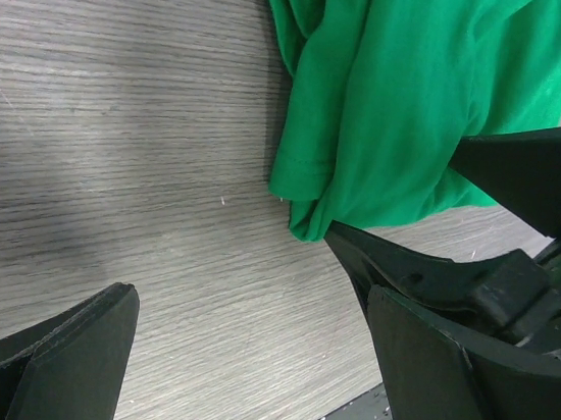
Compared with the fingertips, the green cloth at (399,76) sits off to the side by 63 millimeters right.
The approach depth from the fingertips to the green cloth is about 82 millimeters.
